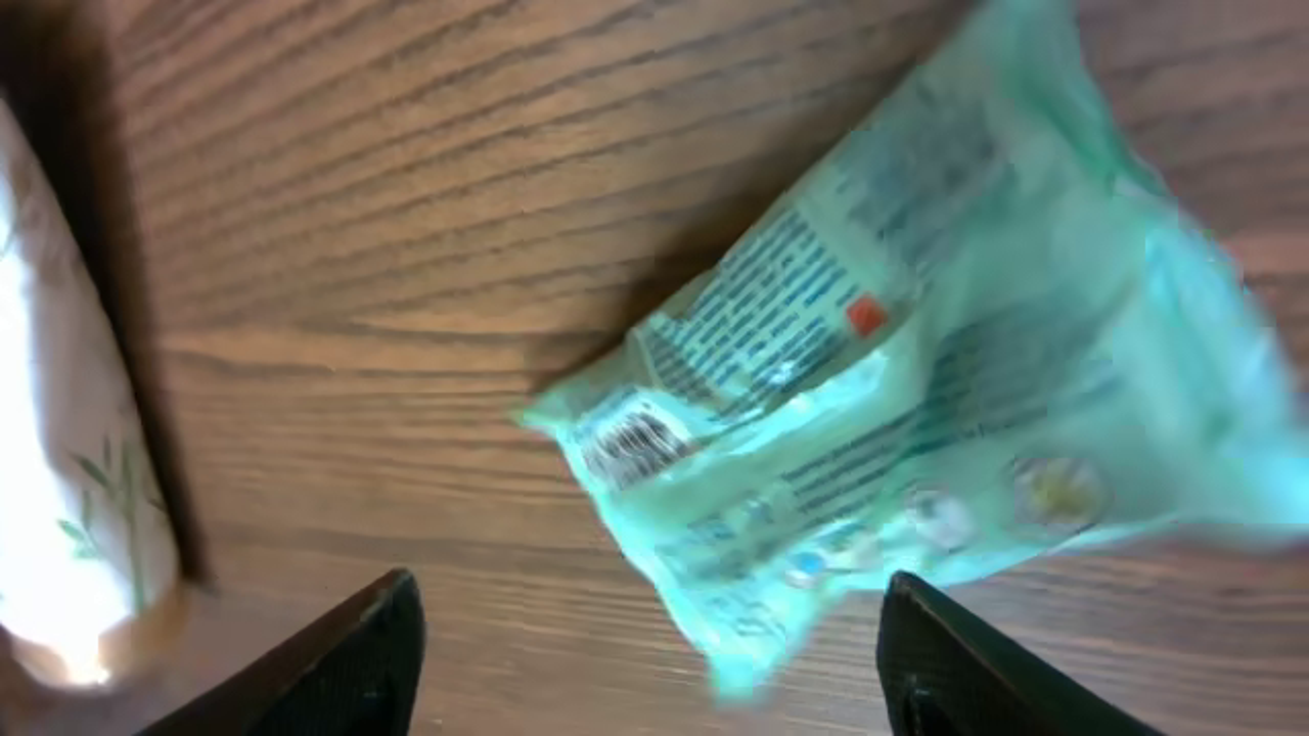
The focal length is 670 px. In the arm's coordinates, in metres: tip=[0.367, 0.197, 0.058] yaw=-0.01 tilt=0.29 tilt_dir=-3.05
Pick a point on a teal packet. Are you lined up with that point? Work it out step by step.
Teal packet: at (956, 387)
Spot straight below the gripper: (711, 448)
Error right in the image ≈ 0.042 m
Error up in the image ≈ 0.017 m
Image right, in the arm's axes = (cos(yaw), sin(yaw)) = (cos(-0.01), sin(-0.01)) = (1.000, -0.010)
Image up, in the arm's axes = (-sin(yaw), cos(yaw)) = (0.010, 1.000)
Move = error right × image right + error up × image up = 0.042 × (1.000, -0.010) + 0.017 × (0.010, 1.000) = (0.042, 0.017) m
Goal = tip + move = (0.367, 0.197) + (0.042, 0.017) = (0.409, 0.214) m
Length of the move = √(0.042² + 0.017²) = 0.045 m
Lined up (within 0.02 m)? 0.045 ≥ 0.02, so no
